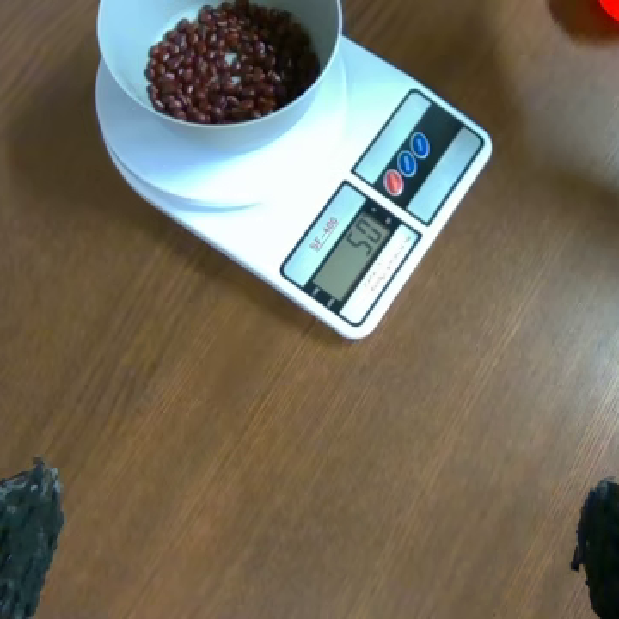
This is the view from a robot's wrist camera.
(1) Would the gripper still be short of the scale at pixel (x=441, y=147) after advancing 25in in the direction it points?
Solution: no
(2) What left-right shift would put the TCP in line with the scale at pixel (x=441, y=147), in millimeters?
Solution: right by 67mm
